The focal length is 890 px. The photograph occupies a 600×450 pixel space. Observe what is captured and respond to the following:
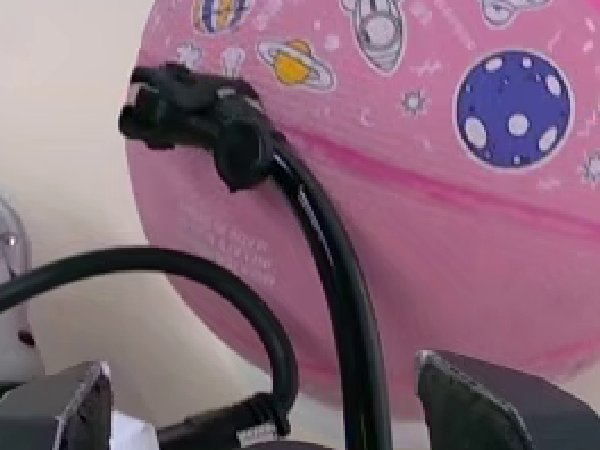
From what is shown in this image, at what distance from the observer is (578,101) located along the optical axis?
0.221 metres

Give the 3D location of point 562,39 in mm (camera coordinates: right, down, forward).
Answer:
(60, -42, 220)

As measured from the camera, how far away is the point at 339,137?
21.6cm

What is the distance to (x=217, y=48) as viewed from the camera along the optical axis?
0.227m

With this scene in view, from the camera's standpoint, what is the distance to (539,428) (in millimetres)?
74

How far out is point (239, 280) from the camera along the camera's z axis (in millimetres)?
216

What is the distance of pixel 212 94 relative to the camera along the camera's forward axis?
0.662 ft

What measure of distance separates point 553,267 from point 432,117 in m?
0.049

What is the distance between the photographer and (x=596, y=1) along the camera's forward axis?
8.81 inches

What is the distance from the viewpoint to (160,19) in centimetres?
24.6

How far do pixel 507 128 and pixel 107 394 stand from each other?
146mm

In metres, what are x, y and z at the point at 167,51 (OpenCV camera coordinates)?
(-0.035, -0.045, 0.238)
